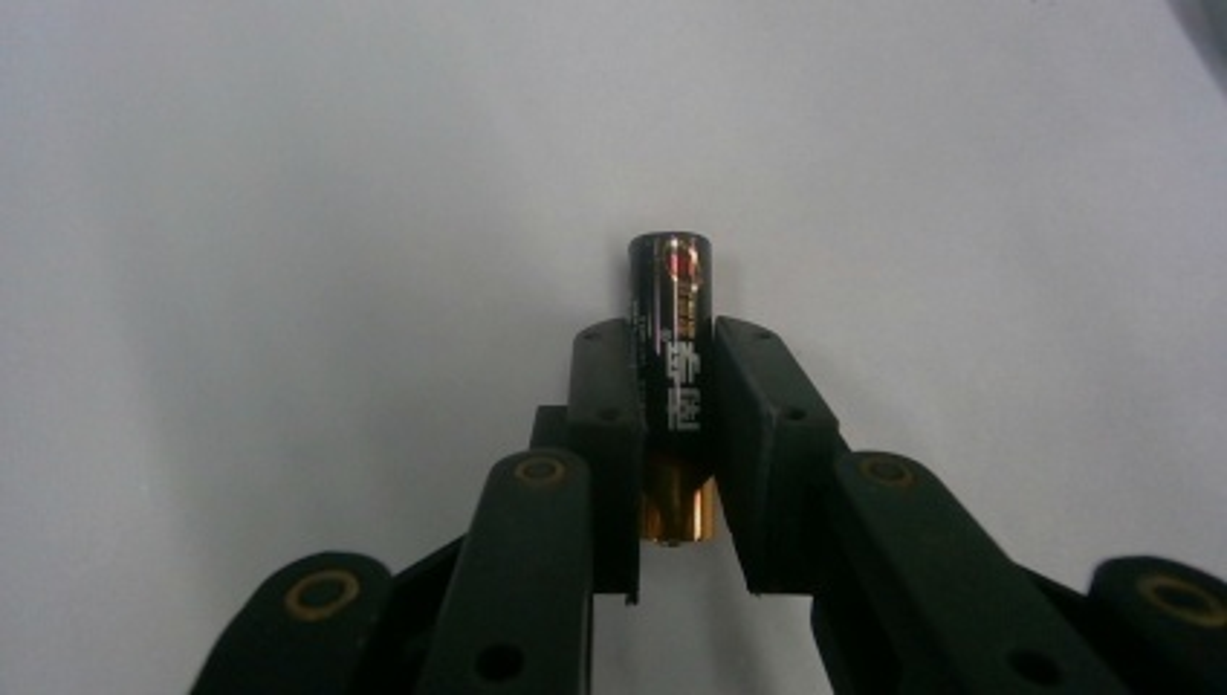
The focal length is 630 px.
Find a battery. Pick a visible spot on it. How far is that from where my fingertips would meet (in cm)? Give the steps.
Where the fingertips would meet: at (662, 383), depth ≈ 11.2 cm
Battery: at (669, 253), depth ≈ 9.0 cm
Forward = object depth - fingertip depth = 9.0 - 11.2 = -2.2 cm
Right of the fingertips ≈ -0.1 cm
Down from the fingertips ≈ -2.0 cm
Distance = √(forward² + right² + down²) = √((-2.2)² + (-0.1)² + (-2.0)²) = 3.0 cm
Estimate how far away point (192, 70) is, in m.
0.12
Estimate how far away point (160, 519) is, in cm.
11.3
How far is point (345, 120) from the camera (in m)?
0.12
